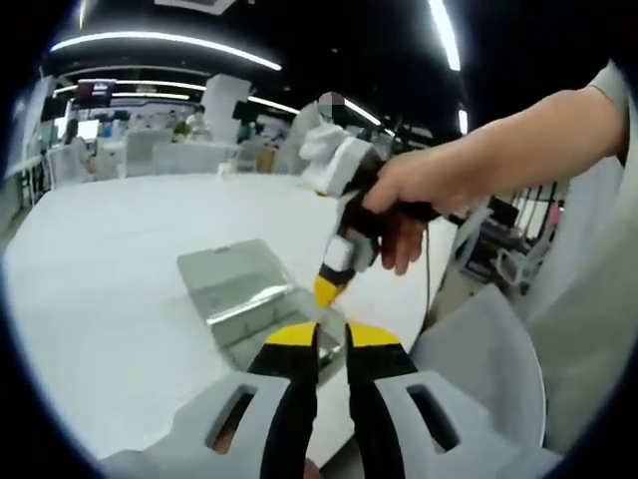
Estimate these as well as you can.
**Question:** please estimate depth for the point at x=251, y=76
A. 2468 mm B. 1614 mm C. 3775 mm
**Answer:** C

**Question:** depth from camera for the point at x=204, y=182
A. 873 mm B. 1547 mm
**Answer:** A

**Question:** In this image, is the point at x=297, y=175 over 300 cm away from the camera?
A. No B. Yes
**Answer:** A

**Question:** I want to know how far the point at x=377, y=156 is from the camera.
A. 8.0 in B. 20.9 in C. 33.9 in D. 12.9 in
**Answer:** A

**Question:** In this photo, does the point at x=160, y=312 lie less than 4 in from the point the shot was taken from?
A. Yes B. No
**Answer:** B

